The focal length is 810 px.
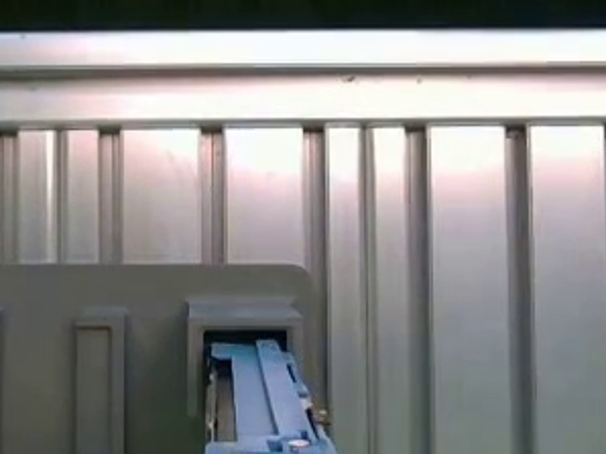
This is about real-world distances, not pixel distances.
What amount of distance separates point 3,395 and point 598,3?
1076 mm

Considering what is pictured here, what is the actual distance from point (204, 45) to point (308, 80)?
0.139 ft

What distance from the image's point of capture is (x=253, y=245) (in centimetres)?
31.2

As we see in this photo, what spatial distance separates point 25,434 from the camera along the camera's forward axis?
294mm

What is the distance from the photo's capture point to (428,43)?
1.046 feet

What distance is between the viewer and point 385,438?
0.32 metres

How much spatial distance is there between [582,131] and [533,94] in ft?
0.08

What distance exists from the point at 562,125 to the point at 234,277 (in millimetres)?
143

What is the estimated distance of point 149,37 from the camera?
305 millimetres

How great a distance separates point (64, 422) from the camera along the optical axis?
295 mm

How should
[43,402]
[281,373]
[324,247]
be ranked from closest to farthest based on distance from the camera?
1. [281,373]
2. [43,402]
3. [324,247]

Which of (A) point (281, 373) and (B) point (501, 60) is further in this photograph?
(B) point (501, 60)

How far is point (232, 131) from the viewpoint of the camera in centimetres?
31.1

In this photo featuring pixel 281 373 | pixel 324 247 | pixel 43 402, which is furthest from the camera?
pixel 324 247

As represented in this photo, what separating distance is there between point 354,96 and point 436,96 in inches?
1.26

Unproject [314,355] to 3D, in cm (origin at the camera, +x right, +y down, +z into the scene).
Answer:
(0.4, 4.8, 31.2)

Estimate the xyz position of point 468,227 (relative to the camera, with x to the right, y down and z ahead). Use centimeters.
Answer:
(6.4, 0.0, 32.4)

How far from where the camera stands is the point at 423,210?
1.055 ft

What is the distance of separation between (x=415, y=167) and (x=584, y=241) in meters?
0.07

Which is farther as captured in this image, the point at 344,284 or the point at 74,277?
the point at 344,284

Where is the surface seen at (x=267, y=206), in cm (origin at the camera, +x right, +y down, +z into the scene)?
(-1.4, -0.8, 31.3)

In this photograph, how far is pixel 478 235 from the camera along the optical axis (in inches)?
12.76

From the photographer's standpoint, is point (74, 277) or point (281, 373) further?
point (74, 277)
